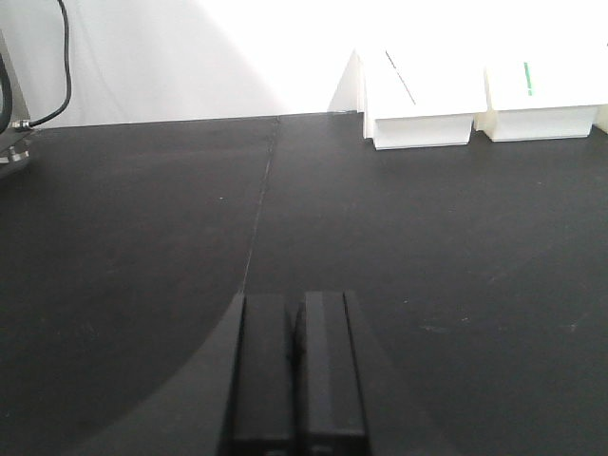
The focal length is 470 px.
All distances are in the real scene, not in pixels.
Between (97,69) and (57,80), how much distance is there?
0.255 feet

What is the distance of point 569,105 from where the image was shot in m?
0.61

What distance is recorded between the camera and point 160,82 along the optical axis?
835 millimetres

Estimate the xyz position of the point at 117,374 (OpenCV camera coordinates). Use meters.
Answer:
(-0.122, 0.116, 0.327)

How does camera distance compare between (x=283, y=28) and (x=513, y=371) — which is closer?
(x=513, y=371)

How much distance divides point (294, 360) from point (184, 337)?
284mm

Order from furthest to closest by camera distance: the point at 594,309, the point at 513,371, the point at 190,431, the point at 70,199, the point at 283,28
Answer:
1. the point at 283,28
2. the point at 70,199
3. the point at 594,309
4. the point at 513,371
5. the point at 190,431

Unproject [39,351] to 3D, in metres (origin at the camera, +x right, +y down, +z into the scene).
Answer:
(-0.190, 0.108, 0.353)

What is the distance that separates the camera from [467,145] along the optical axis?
2.132 feet

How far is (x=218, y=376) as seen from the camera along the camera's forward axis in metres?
0.08

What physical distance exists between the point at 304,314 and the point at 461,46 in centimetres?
70.3

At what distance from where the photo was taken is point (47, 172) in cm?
68.2

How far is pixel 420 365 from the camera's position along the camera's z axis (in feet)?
1.03

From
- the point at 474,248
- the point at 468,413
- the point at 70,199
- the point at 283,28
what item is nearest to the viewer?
the point at 468,413

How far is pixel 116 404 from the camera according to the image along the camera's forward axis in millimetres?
305

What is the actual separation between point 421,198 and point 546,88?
27.4cm

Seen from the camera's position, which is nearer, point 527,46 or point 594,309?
point 594,309

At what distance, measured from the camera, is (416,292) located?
0.38 metres

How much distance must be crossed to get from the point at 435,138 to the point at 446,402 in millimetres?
436

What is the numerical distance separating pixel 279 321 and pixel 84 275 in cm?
39.2

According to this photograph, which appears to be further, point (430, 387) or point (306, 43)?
point (306, 43)

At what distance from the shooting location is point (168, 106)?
853 millimetres

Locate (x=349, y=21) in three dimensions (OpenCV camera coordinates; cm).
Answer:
(9.4, -31.4, 79.5)
